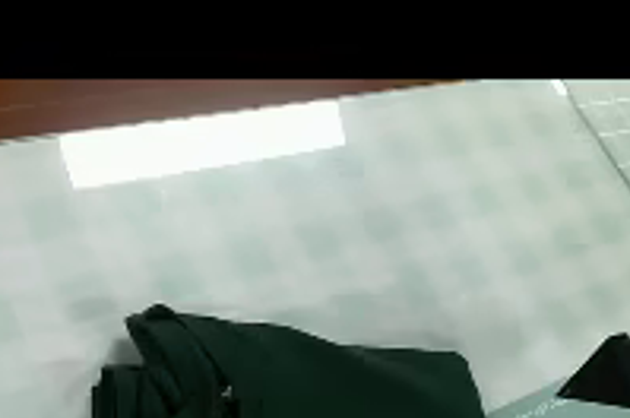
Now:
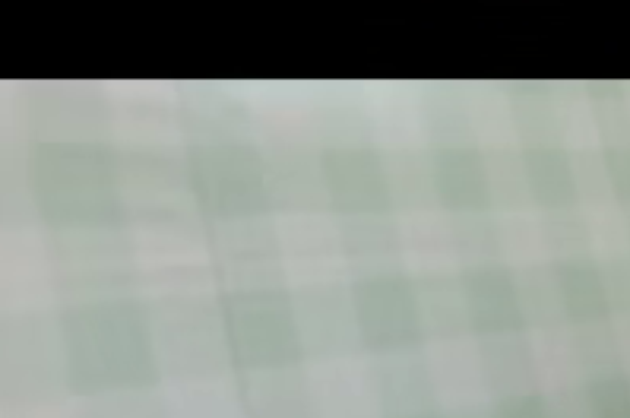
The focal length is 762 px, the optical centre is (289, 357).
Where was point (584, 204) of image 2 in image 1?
[351, 255]
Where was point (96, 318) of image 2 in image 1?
[18, 405]
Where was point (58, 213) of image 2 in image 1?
out of view
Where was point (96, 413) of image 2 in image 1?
out of view
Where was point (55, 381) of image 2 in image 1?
out of view
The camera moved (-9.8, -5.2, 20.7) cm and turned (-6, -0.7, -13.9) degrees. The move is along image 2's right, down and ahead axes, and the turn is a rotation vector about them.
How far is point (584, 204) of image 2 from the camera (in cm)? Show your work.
In image 1: (351, 255)
Lens distortion: small
Without the rotation = (351, 255) rotated by (6, 0.7, 13.9) degrees = (394, 192)
Shift in x = 394 - 584 = -190 px
Pixels from centre = 394 - 289 = 105 px
Depth = (focal length * move right - pixels from centre * move ahead) / shift = (762 * (-9.8) - 105 * 20.7) / (-190) = (-7467.6 - 2173.5) / (-190) = -9641.1 / (-190) = 50.7 cm
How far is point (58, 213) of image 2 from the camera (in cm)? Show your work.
In image 1: out of view, so can't triangulate
Estimated depth: about 34.4 cm
